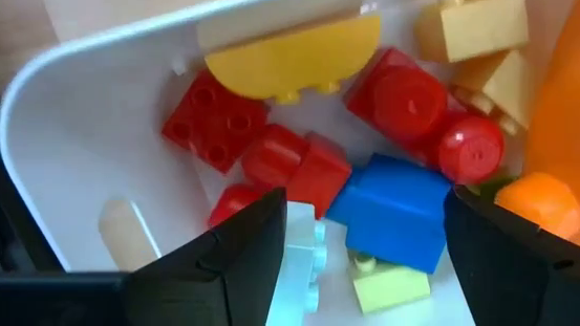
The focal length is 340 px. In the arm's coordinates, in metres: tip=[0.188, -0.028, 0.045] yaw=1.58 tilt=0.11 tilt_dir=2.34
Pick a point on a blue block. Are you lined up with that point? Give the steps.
Blue block: at (396, 210)
Going straight down, the gripper lands at: (353, 172)
Offset right in the picture ≈ 0.015 m
Offset up in the picture ≈ -0.012 m
Picture right, in the arm's axes = (cos(yaw), sin(yaw)) = (cos(1.58), sin(1.58)) = (-0.009, 1.000)
Picture up, in the arm's axes = (-sin(yaw), cos(yaw)) = (-1.000, -0.009)
Move = offset right × picture right + offset up × picture up = 0.015 × (-0.009, 1.000) + (-0.012) × (-1.000, -0.009) = (0.012, 0.015) m
Goal = tip + move = (0.188, -0.028) + (0.012, 0.015) = (0.200, -0.013) m
Length of the move = √(0.012² + 0.015²) = 0.019 m
Lined up (within 0.02 m)? 0.019 < 0.02, so yes
